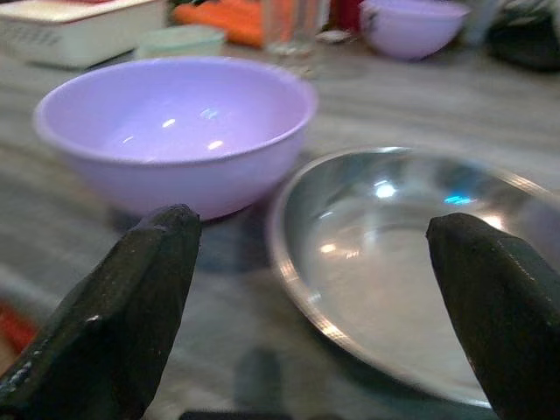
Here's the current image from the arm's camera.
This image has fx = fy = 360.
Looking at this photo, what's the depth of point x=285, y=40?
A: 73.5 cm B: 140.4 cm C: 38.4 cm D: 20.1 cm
C
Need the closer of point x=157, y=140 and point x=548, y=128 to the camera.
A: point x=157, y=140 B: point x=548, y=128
A
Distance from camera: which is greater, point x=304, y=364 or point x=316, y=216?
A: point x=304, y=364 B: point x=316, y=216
B
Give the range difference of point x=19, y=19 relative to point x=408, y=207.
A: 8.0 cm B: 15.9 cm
B
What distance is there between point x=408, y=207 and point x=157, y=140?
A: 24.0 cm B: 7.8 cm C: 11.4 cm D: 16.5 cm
D
